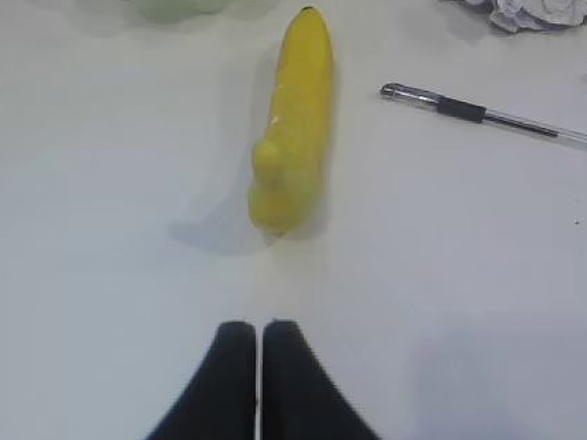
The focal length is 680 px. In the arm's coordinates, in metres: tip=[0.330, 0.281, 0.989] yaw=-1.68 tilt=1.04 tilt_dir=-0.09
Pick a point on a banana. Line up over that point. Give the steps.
Banana: at (296, 128)
Spot straight below the gripper: below the image
Offset right in the image ≈ 0.020 m
Offset up in the image ≈ 0.233 m
Image right, in the arm's axes = (cos(yaw), sin(yaw)) = (cos(-1.68), sin(-1.68)) = (-0.109, -0.994)
Image up, in the arm's axes = (-sin(yaw), cos(yaw)) = (0.994, -0.109)
Move = offset right × image right + offset up × image up = 0.020 × (-0.109, -0.994) + 0.233 × (0.994, -0.109) = (0.229, -0.045) m
Target = tip + move = (0.330, 0.281) + (0.229, -0.045) = (0.559, 0.236) m
Distance to move = √(0.229² + (-0.045)²) = 0.233 m
Lined up before moving (within 0.02 m)? 0.233 ≥ 0.02, so no
